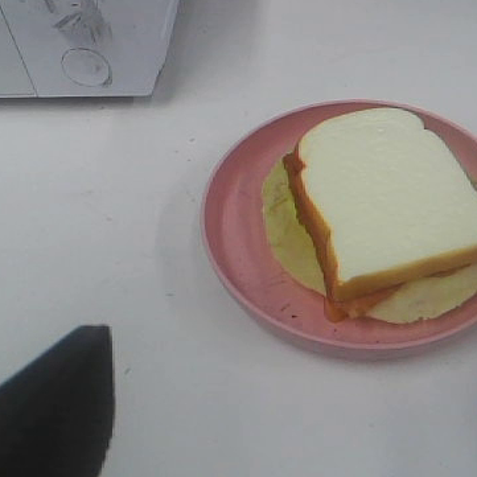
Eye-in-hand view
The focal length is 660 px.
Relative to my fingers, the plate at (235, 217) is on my left.
